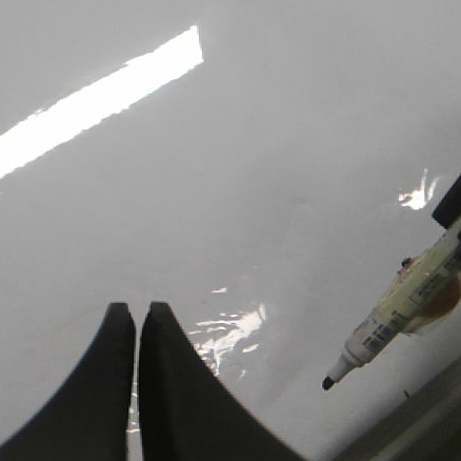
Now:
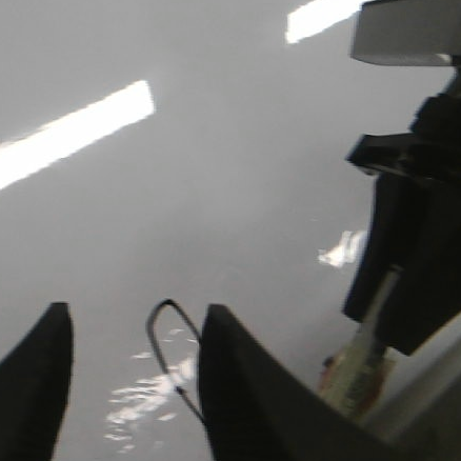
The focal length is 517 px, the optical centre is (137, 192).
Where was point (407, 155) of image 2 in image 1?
moved
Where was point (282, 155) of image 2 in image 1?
[355, 90]
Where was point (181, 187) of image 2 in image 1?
[251, 129]
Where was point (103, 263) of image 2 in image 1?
[178, 206]
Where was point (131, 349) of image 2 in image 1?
[209, 286]
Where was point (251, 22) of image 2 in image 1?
out of view
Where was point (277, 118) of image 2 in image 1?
[348, 52]
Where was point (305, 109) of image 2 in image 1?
[379, 41]
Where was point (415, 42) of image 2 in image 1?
out of view
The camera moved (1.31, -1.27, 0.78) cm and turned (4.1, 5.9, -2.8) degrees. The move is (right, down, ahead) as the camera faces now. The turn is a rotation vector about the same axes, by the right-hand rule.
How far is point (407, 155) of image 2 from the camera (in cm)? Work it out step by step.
In image 1: it moved, so can't triangulate
Depth by eye ≈ 25.6 cm
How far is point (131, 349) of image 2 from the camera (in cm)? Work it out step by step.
In image 1: (209, 286)
Lens distortion: small
With the camera's turn undone = (209, 286) rotated by (-4.1, -5.9, 2.8) degrees = (150, 326)
Disparity in y = 326 − 349 = -23 px
Pixels from centre = 326 − 192 = 134 px
Depth = (focal length × move down − pixels from centre × move ahead) ÷ disparity = (517 × (-1.27) − 134 × 0.78) ÷ (-23) = (-656.59 − 104.52) ÷ (-23) = -761.11 ÷ (-23) = 33.1 cm
